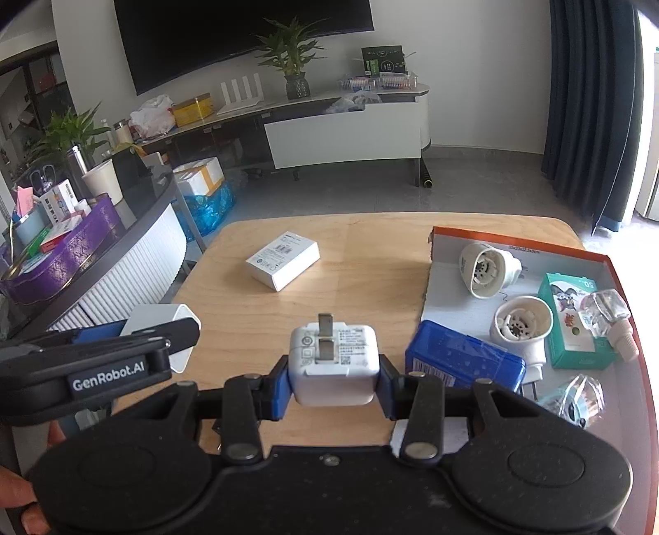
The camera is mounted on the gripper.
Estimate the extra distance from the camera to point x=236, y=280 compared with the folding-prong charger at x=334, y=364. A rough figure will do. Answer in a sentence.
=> How much farther point x=236, y=280 is than the folding-prong charger at x=334, y=364 from the camera: 28 centimeters.
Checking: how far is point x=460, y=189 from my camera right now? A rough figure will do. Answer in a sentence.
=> The camera sees point x=460, y=189 at a depth of 123 centimeters.
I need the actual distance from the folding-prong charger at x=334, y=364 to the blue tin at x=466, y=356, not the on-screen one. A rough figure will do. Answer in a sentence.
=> The actual distance between the folding-prong charger at x=334, y=364 and the blue tin at x=466, y=356 is close to 12 centimeters.
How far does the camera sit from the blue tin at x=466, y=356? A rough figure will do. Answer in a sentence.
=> Seen from the camera, the blue tin at x=466, y=356 lies at a depth of 19 centimeters.
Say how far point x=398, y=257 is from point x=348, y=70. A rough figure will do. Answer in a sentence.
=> The segment joining point x=398, y=257 and point x=348, y=70 has a length of 132 centimeters.
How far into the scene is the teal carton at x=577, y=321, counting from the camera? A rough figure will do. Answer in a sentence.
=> Looking through the camera, the teal carton at x=577, y=321 is about 22 centimeters away.
